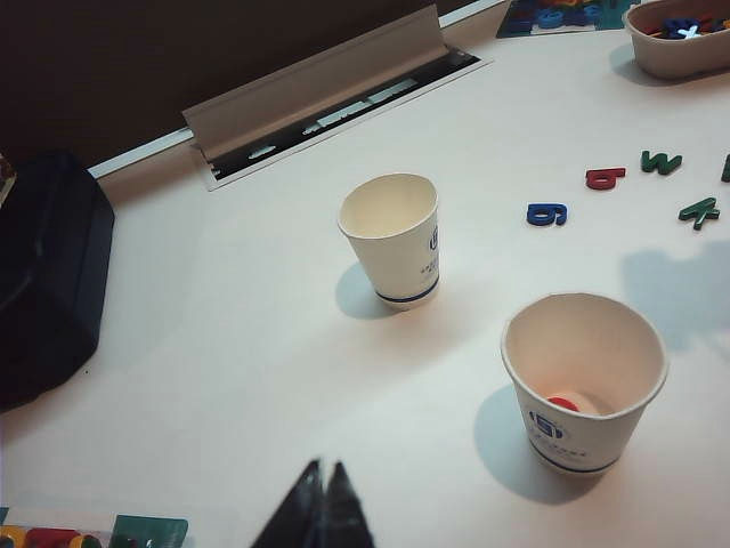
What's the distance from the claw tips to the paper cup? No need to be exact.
Distance is 249 millimetres.
